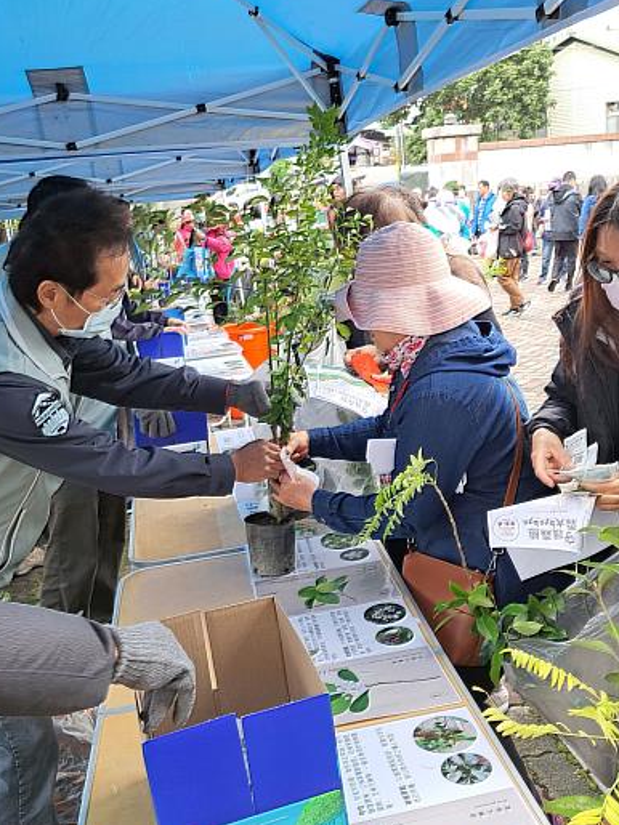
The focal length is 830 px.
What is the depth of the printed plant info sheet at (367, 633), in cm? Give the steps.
Opposite edges: (301, 640), (419, 619)
True size ≈ 26.0 cm
Apparent size = sqrt((419 - 301)^2 + (640 - 619)^2) = 120 px
Distance = focal length * true size / apparent size = 830 * 26.0 / 120 = 179.8 cm
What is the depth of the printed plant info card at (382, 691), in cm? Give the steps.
Opposite edges: (332, 703), (459, 680)
True size ≈ 24.3 cm
Apparent size = sqrt((459 - 332)^2 + (703 - 680)^2) = 129 px
Distance = focal length * true size / apparent size = 830 * 24.3 / 129 = 156.3 cm
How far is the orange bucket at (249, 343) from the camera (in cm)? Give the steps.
Opposite edges: (252, 322), (252, 370)
True size ≈ 19.8 cm
Apparent size = 370 - 322 = 48 px
Distance = focal length * true size / apparent size = 830 * 19.8 / 48 = 342.4 cm
